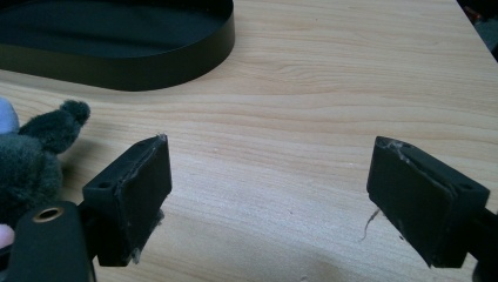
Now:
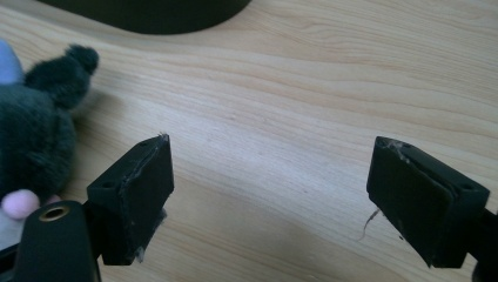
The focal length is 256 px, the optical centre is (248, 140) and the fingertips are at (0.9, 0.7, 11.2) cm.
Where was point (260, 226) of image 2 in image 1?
[245, 251]
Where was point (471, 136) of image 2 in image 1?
[455, 142]
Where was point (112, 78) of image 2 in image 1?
[103, 129]
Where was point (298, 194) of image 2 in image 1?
[284, 215]
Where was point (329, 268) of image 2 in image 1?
out of view
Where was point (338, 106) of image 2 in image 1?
[317, 129]
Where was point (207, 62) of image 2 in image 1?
[190, 107]
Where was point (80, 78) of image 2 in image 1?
[70, 125]
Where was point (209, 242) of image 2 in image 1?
[192, 274]
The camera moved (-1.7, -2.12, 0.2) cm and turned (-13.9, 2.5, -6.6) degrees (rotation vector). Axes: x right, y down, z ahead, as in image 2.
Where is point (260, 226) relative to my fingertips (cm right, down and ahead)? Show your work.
In image 1: (245, 251)
Lens distortion: small
Without the rotation = (245, 251) rotated by (13.9, -2.5, 6.6) degrees = (226, 182)
Parallax in y = 182 - 226 = -44 px
Pixels from centre = 182 - 140 = 42 px
Depth = (focal length × move down - pixels from centre × move ahead) / parallax = (256 × (-2.12) - 42 × 0.2) / (-44) = (-542.72 - 8.4) / (-44) = -551.12 / (-44) = 12.5 cm
Right of the camera = (x - centre x) × depth / focal length = (260 - 248) × 12.5 / 256 = 0.6 cm
Down from the camera = (y - centre y) × depth / focal length = (226 - 140) × 12.5 / 256 = 4.2 cm
From the fingertips = (right, down, depth) - fingertips = (0.6, 4.2, 12.5) - (0.9, 0.7, 11.2) = (-0.3, 3.5, 1.3) cm
Between the fingers? no
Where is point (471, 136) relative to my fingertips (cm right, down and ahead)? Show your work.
In image 1: (455, 142)
Lens distortion: small
Without the rotation = (455, 142) rotated by (13.9, -2.5, 6.6) degrees = (442, 103)
Parallax in y = 103 - 136 = -33 px
Pixels from centre = 103 - 140 = -37 px
Depth = (focal length × move down - pixels from centre × move ahead) / parallax = (256 × (-2.12) - (-37) × 0.2) / (-33) = (-542.72 - (-7.4)) / (-33) = -535.32 / (-33) = 16.2 cm
Right of the camera ≈ 14.3 cm
Down from the camera ≈ -0.2 cm
From the fingertips = (right, down, depth) - fingertips = (14.3, -0.2, 16.2) - (0.9, 0.7, 11.2) = (13.4, -0.9, 5.0) cm
Between the fingers? no
